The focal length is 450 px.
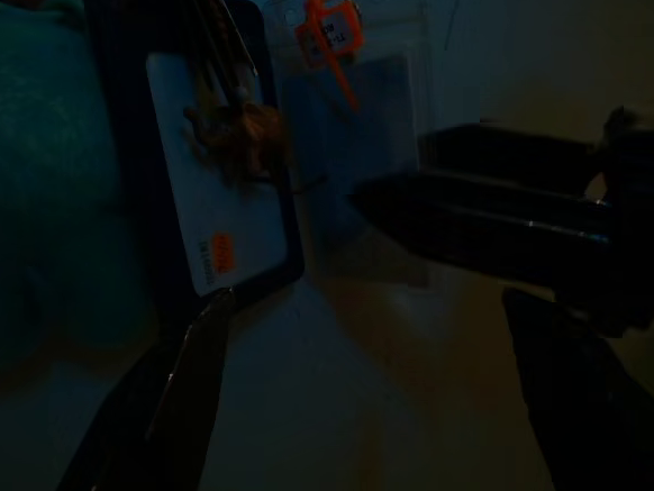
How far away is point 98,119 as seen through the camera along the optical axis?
11.1 cm

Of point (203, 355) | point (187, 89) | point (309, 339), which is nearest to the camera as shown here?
point (203, 355)

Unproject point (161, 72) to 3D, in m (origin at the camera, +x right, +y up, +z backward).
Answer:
(-0.044, 0.046, -0.120)

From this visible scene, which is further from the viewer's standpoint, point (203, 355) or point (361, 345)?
point (361, 345)

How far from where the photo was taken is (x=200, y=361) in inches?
3.42

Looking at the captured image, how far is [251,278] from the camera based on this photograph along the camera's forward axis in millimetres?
155

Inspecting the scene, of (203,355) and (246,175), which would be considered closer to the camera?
(203,355)

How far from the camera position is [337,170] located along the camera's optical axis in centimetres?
16.8

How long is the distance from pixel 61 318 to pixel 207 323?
0.191 feet

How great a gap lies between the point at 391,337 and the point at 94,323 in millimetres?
155

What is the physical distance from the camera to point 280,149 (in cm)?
14.3

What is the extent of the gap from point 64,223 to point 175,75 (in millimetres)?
48

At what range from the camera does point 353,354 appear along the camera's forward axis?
0.230m

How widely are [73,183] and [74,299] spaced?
0.105 feet

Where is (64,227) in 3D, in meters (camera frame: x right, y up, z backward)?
(-0.065, 0.004, -0.111)

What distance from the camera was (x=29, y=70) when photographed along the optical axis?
0.103 m

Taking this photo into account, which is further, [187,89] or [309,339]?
[309,339]

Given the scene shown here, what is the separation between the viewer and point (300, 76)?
16.4 centimetres

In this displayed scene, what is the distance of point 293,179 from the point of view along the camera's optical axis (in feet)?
0.599

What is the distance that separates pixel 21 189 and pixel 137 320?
0.048 meters

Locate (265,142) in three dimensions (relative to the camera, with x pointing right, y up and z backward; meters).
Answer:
(-0.018, 0.031, -0.135)

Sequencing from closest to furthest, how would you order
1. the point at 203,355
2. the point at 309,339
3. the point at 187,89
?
1. the point at 203,355
2. the point at 187,89
3. the point at 309,339
